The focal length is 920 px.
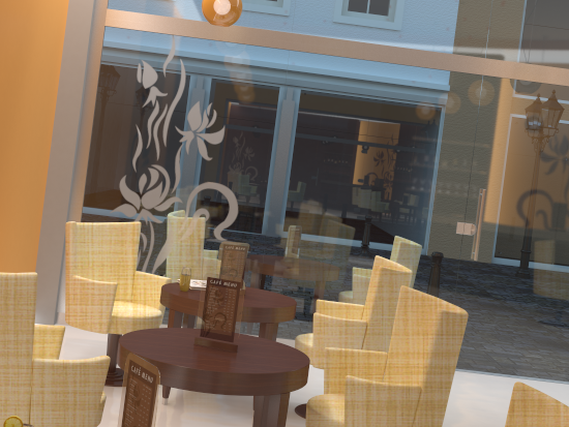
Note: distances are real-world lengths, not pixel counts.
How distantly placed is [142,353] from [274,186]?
151 inches

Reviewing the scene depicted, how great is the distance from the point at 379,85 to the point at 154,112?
188 centimetres

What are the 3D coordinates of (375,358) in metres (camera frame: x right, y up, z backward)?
(0.45, -0.72, -4.61)

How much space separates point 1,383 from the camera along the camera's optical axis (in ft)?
11.9

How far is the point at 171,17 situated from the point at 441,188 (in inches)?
105

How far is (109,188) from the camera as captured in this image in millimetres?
7626

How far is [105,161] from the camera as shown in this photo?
25.0ft

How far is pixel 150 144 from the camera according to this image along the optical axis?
7.61m

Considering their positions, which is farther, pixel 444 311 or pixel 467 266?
pixel 467 266

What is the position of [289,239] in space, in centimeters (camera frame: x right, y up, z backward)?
(4, -21, -768)

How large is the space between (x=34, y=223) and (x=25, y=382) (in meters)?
3.88

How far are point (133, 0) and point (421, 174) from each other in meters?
2.80

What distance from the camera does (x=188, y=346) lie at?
418 centimetres

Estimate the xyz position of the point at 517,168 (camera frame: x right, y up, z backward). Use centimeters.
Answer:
(196, 38, -769)

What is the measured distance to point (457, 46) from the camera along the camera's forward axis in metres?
7.62

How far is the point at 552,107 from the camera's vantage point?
767cm

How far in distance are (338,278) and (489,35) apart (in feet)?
7.88

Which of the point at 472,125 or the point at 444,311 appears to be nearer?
the point at 444,311

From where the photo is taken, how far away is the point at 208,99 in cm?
760

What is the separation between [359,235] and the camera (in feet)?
25.2

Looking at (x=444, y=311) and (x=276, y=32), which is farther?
(x=276, y=32)
